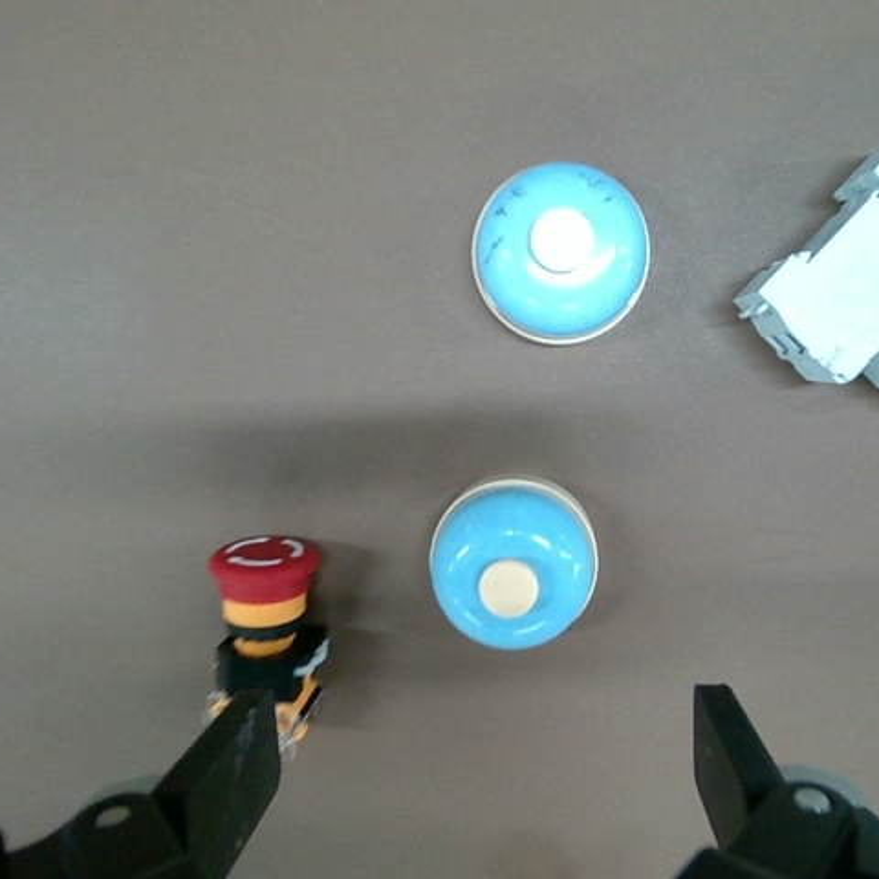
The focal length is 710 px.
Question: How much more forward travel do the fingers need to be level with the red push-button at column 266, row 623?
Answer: 88 mm

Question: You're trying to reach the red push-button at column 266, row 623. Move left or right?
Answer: left

